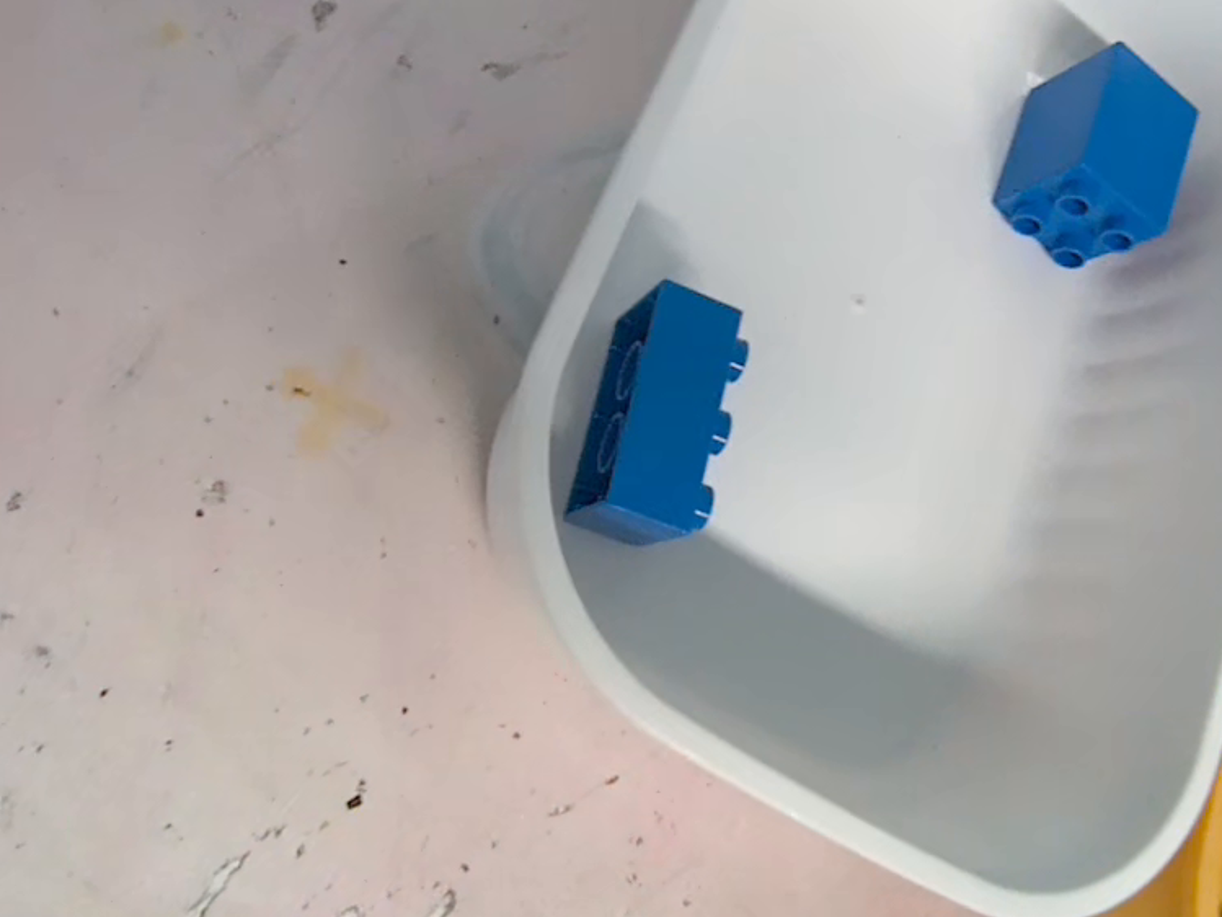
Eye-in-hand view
### From what you can see, is the small blue lego seen at (1092, 173) narrow enough to fit between fingers opened to 3 centimeters? (yes/no)
No

### When the white tub seen at (940, 642) is moved to the small blue lego seen at (1092, 173), is the motion up or down in the image?
Up

